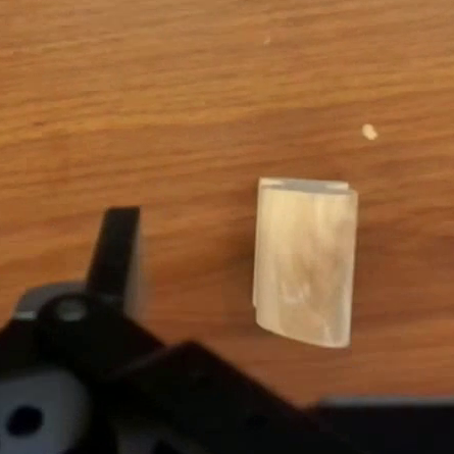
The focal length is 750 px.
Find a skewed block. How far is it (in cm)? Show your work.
Pixel: (305, 246)
Opposite edges: (300, 340), (308, 180)
Span in pixels = √((308 − 300)² + (340 − 180)²) = 160 px
Physical span ≈ 5.4 cm
Depth = focal length × physical span / span in pixels = 750 × 5.4 / 160 = 25.3 cm
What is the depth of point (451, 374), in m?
0.288
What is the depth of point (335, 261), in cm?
24.7
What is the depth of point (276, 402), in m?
0.088
